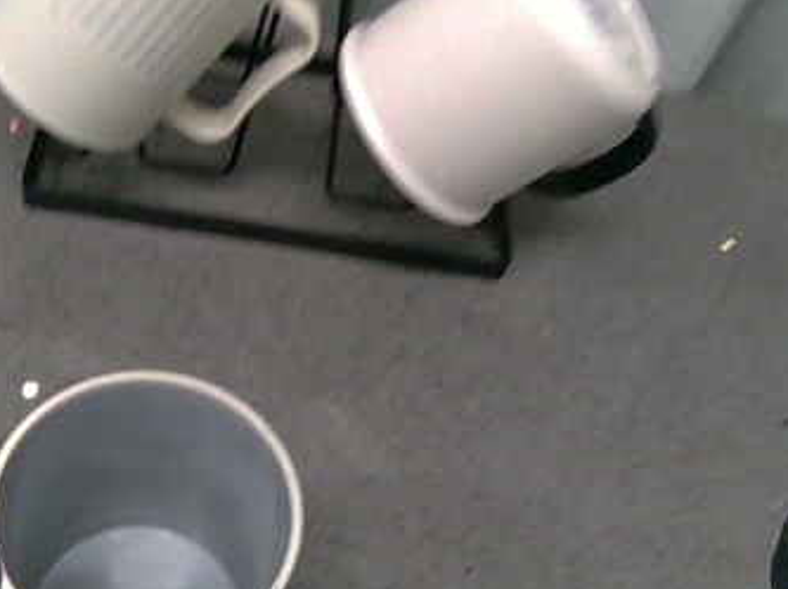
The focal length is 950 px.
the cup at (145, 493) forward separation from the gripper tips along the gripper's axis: 17.5 cm
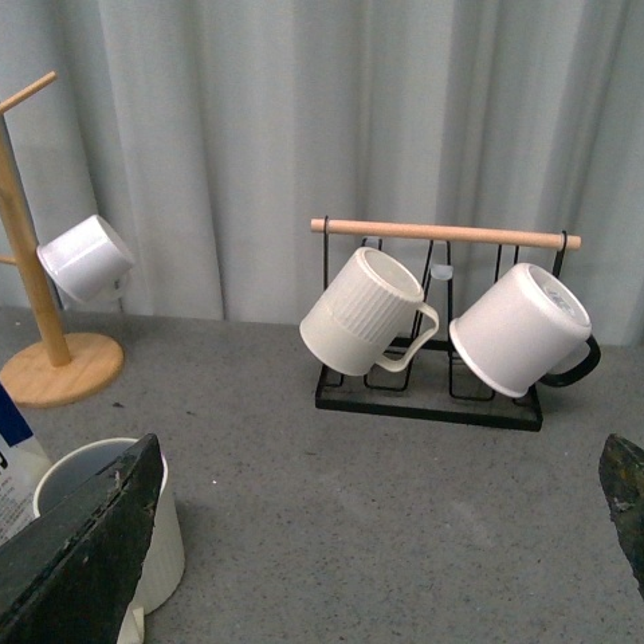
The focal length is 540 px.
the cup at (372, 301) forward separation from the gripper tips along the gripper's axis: 33.2 cm
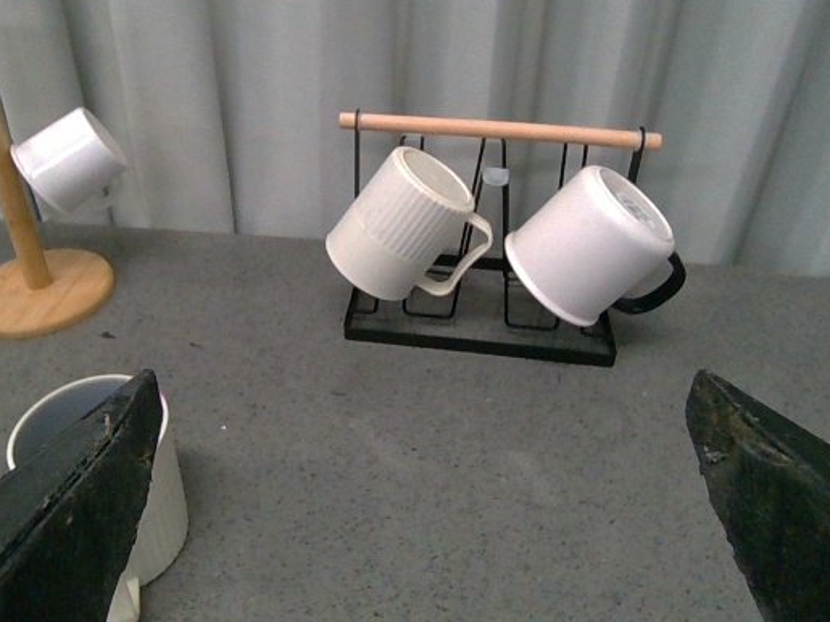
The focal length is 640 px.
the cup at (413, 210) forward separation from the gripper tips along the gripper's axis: 33.2 cm
